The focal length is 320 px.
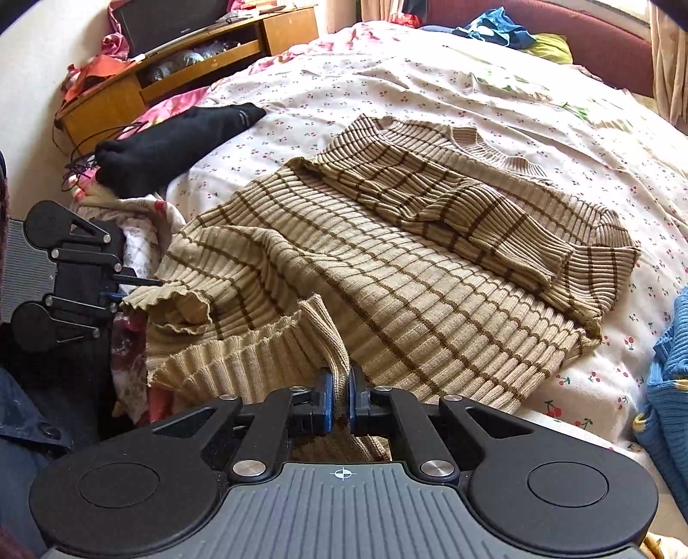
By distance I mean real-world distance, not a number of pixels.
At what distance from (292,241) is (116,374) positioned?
0.226 metres

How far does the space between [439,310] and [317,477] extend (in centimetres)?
17.2

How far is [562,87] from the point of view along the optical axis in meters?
0.546

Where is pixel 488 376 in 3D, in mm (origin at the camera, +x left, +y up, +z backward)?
(-92, -50, -186)

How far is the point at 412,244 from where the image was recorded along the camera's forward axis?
275mm

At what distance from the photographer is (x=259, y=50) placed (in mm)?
1179

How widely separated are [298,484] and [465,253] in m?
0.266

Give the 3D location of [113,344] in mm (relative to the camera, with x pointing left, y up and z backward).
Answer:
(225, -45, -251)

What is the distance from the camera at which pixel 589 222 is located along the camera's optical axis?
0.275 meters

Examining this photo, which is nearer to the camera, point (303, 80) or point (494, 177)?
point (494, 177)

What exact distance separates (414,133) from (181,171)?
0.360 metres

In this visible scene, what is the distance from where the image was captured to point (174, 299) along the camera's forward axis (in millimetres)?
227

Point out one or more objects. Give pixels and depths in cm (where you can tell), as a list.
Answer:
- bed (473,86): 53.0 cm
- blue knit (667,387)
- black garment (171,146): 41.1 cm

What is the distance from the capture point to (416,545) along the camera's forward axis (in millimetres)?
38

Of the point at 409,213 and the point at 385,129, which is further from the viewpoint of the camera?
the point at 385,129

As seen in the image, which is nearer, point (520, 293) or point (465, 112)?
point (520, 293)

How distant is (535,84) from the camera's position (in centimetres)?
54.2
